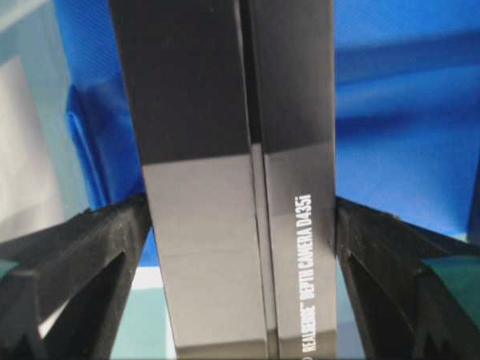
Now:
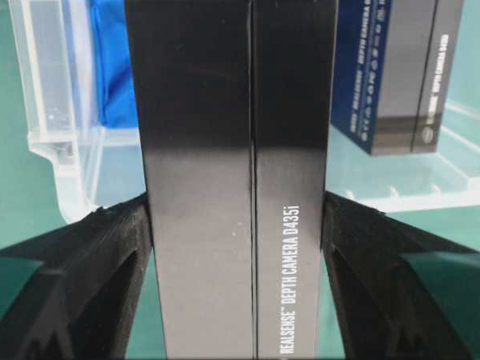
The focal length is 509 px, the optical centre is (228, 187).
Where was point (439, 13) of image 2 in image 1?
out of view
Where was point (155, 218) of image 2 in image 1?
moved
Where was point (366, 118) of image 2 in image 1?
out of view
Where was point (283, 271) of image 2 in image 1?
moved
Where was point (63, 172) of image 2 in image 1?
out of view
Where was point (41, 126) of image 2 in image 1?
out of view
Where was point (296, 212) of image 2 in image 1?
moved
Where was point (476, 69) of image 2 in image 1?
out of view
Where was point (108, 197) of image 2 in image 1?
out of view
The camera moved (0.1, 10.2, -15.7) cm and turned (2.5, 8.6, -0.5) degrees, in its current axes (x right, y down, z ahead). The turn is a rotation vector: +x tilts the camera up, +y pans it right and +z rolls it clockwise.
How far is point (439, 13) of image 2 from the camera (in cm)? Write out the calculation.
In image 1: out of view, so can't triangulate
Estimated depth: about 33.0 cm
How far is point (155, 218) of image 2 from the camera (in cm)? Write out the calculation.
In image 1: it moved, so can't triangulate
Estimated depth: about 15.4 cm
